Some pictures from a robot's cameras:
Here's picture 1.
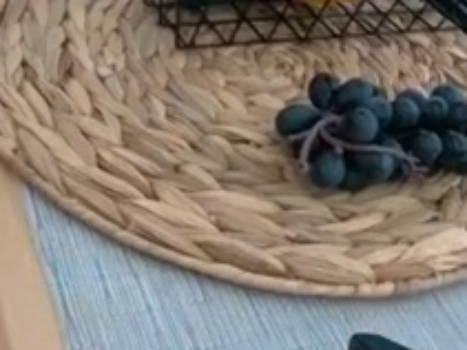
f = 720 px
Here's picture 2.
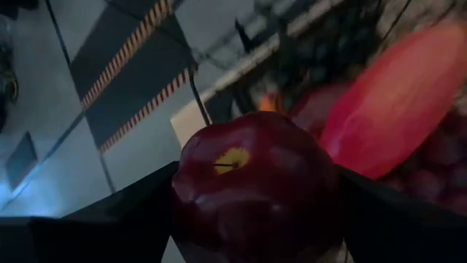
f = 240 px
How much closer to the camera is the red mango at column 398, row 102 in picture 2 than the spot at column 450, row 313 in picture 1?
21.3 centimeters
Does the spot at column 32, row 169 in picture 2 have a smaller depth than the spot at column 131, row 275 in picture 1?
no
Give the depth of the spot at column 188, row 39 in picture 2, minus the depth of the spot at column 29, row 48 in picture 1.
110.1 centimeters
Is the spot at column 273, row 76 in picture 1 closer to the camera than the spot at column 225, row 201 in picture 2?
no
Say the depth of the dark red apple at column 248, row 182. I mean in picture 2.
7.2 centimeters
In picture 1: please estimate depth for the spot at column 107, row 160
35.8 centimeters
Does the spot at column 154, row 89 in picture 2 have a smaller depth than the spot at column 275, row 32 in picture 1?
no
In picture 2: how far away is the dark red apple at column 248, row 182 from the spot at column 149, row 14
193.7 centimeters
